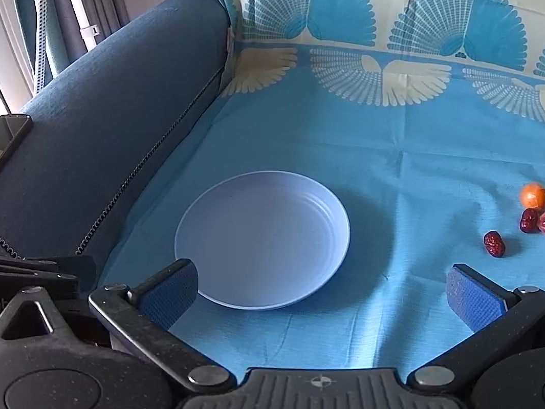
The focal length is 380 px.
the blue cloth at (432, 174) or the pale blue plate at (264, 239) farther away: the blue cloth
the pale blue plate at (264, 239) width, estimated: 0.194m
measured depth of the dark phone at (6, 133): 0.336m
